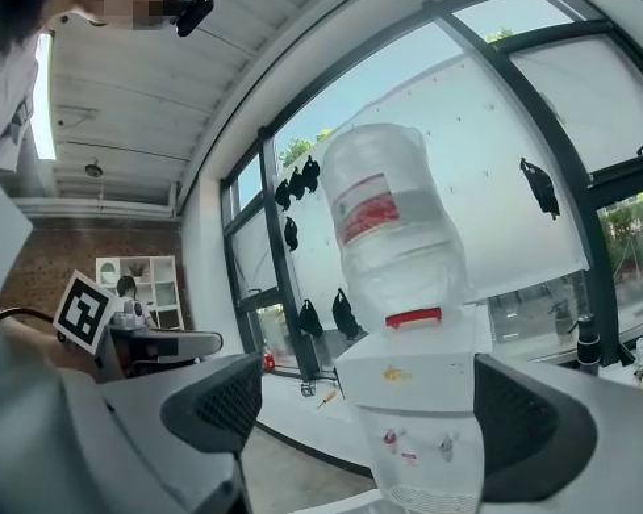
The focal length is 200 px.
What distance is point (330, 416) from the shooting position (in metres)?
0.87

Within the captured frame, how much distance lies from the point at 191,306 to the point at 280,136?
2625mm

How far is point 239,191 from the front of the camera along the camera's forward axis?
2.33 m

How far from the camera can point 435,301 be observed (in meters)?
0.31

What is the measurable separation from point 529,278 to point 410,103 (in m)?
1.09

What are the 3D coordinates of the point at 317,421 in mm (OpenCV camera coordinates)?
(-57, 905, 915)

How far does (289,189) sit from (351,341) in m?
1.21

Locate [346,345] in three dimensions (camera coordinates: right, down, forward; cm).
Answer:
(15.2, 58.4, 123.6)

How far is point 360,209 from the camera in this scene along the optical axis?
375 millimetres

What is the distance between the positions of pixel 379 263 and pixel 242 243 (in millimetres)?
1986

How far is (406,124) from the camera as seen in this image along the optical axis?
0.91m

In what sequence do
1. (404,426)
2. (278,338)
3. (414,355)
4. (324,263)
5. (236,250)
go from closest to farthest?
(414,355)
(404,426)
(324,263)
(278,338)
(236,250)

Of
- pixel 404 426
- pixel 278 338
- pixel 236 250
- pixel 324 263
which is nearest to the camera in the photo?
pixel 404 426

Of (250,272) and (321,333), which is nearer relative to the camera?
(321,333)

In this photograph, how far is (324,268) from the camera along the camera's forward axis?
1.34 metres

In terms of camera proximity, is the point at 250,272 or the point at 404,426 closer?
the point at 404,426

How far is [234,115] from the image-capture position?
1.65 metres

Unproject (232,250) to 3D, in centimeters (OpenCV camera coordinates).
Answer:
(-103.3, -7.7, 226.1)

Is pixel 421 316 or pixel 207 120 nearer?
pixel 421 316

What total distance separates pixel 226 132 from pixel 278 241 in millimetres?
1287

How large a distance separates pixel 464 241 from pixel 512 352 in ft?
1.86

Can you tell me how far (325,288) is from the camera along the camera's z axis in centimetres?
133.8

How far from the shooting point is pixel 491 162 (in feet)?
2.07
